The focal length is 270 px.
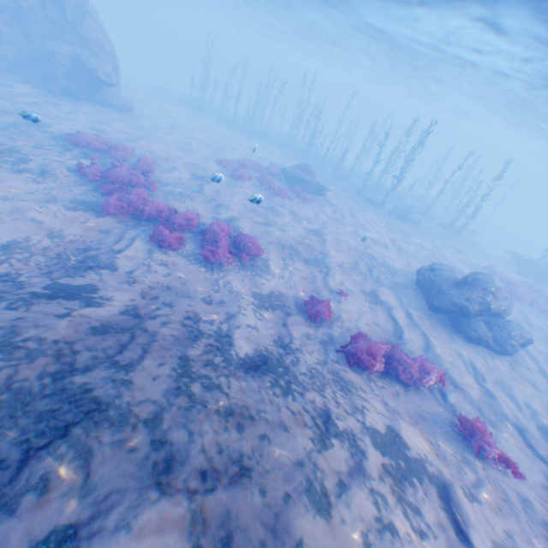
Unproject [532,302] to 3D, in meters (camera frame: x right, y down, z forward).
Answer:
(17.64, 1.96, 18.72)

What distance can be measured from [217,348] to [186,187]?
1127 cm

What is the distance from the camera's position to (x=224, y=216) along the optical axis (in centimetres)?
1344

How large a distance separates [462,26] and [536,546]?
2495cm

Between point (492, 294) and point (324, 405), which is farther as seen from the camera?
point (492, 294)

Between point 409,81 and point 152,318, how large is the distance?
47.5 m

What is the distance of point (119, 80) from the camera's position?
2458 centimetres

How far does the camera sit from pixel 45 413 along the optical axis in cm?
332

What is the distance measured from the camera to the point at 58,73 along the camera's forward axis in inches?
768

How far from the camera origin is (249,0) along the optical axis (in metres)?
31.6

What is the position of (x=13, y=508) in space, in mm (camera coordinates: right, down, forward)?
(-2394, 2150, 2516)

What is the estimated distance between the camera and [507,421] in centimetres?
811

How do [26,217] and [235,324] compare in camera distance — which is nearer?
[235,324]

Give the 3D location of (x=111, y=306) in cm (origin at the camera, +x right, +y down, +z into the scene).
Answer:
(-361, 71, 609)

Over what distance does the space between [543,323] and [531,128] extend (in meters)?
33.6

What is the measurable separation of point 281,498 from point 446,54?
32099mm

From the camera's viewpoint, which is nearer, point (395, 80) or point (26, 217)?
point (26, 217)

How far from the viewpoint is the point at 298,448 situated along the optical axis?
13.5ft

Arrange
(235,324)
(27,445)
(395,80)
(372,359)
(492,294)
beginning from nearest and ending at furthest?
1. (27,445)
2. (235,324)
3. (372,359)
4. (492,294)
5. (395,80)

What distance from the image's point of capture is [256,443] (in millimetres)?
3840

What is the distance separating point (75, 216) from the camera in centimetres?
942

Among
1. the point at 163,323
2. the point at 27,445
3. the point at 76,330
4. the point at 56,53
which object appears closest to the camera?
the point at 27,445

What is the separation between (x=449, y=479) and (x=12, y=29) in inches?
1335
